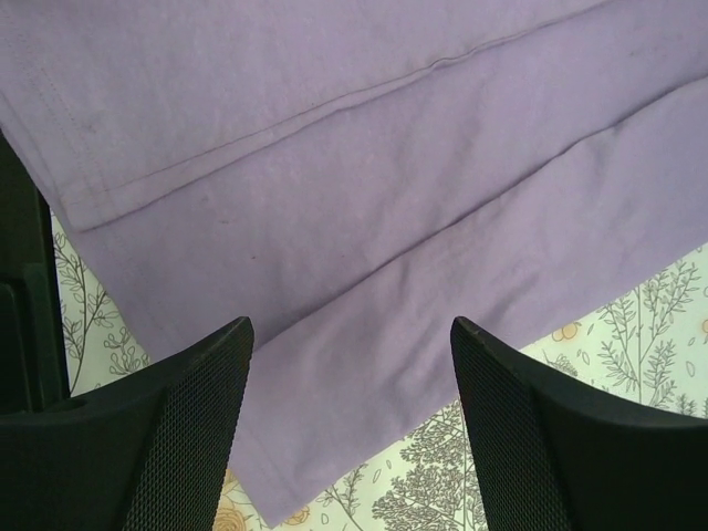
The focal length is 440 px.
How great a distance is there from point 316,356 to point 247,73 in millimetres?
148

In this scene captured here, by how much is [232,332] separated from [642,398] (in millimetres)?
270

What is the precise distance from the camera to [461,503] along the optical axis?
263 mm

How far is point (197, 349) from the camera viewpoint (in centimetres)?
11.2

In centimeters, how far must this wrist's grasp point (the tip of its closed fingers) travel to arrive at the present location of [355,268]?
8.6

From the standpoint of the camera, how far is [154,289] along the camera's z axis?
218 mm

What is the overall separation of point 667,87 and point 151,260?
299 mm

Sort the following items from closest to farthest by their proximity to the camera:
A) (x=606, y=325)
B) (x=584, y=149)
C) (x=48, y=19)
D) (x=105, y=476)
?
(x=105, y=476)
(x=48, y=19)
(x=584, y=149)
(x=606, y=325)

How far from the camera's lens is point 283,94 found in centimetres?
21.3

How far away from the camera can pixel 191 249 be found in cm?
21.9

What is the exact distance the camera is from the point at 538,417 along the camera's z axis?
0.260ft

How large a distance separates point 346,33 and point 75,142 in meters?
0.141

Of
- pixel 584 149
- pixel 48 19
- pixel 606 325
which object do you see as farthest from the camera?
pixel 606 325

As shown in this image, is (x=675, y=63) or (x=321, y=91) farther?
(x=675, y=63)

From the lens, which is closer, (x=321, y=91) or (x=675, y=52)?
(x=321, y=91)

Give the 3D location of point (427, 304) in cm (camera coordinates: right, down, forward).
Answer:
(4.0, 1.9, 24.0)

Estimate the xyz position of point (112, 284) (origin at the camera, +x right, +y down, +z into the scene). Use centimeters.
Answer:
(-12.0, 0.7, 21.5)

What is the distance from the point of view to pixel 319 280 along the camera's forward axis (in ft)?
0.758

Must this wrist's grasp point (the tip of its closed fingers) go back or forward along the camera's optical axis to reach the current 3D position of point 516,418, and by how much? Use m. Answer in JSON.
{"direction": "back", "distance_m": 0.059}

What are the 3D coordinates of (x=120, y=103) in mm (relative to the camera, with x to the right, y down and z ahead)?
(-112, -80, 205)

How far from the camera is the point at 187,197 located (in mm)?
215

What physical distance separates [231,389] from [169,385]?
39 mm

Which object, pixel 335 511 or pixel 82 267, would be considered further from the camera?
pixel 335 511

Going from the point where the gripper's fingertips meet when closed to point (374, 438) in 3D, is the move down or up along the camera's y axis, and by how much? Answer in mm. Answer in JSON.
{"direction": "down", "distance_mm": 77}

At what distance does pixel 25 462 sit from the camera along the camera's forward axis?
0.050 meters

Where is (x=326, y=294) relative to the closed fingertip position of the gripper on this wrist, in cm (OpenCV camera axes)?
(-1.3, -0.6, 8.4)

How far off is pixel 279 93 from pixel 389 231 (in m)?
0.089
